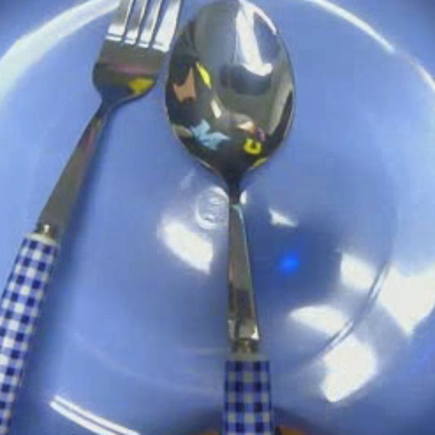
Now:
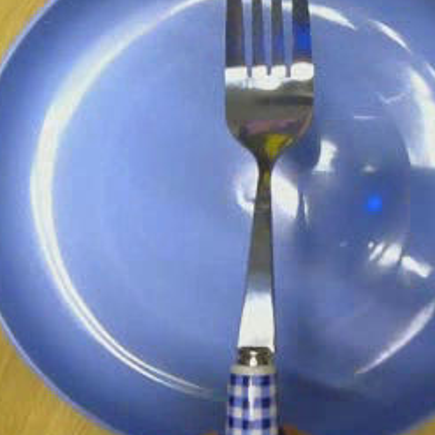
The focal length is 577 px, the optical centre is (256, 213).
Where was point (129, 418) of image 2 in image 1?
out of view
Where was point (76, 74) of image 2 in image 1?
[12, 44]
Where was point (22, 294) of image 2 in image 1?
out of view
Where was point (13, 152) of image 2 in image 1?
out of view
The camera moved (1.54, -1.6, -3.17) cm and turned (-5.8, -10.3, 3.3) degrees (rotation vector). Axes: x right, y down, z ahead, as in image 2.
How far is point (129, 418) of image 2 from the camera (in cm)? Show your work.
Match in image 1: out of view, so can't triangulate
Depth by eye: about 19.3 cm
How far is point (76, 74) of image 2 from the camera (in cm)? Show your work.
Match in image 1: (12, 44)
Lens distortion: too large to triangulate
Depth by eye: about 20.2 cm
